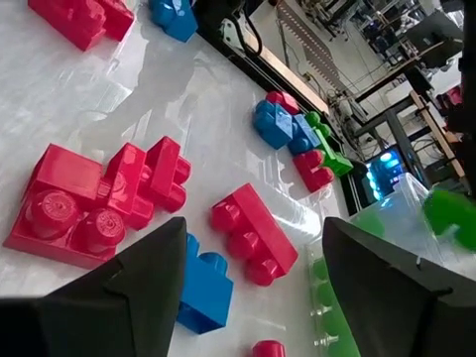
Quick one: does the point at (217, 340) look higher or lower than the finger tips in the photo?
lower
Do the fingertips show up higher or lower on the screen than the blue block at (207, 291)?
higher
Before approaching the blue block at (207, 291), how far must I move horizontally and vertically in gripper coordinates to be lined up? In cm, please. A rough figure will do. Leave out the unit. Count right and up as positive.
[-2, -10]
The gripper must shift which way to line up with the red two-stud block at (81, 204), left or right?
left
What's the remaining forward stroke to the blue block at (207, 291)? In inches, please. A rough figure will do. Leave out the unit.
4
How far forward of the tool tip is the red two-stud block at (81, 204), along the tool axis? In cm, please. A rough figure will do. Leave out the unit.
10
